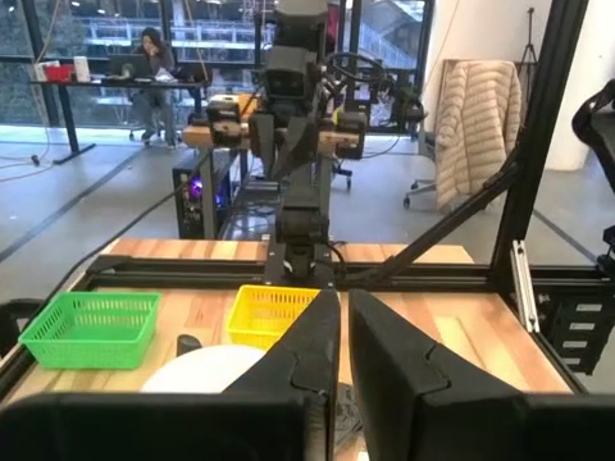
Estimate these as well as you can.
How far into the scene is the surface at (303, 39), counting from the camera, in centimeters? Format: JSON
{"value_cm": 47.6}
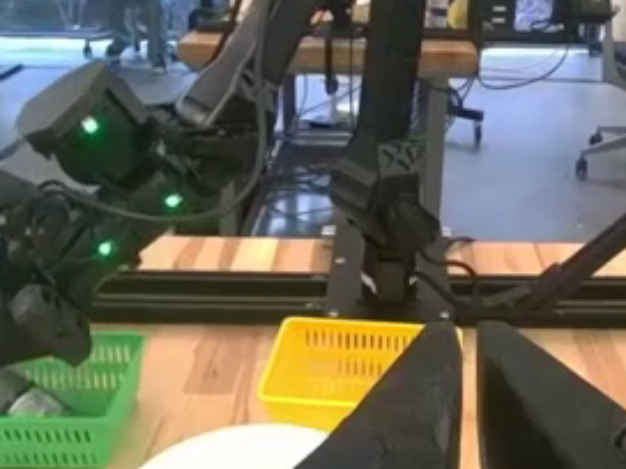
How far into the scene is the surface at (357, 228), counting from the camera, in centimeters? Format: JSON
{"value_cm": 73.0}
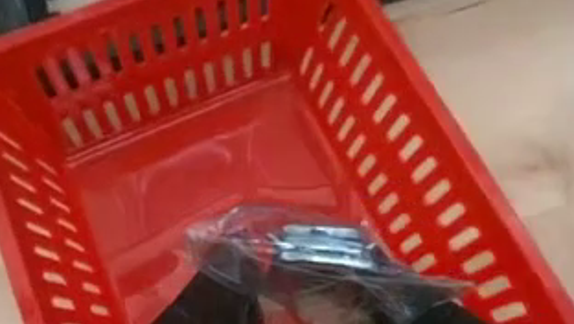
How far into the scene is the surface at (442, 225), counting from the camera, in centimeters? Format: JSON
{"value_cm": 16.4}
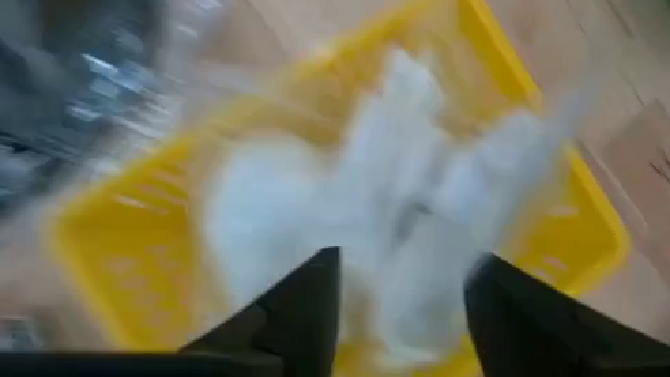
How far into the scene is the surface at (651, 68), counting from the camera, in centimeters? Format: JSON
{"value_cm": 21.1}
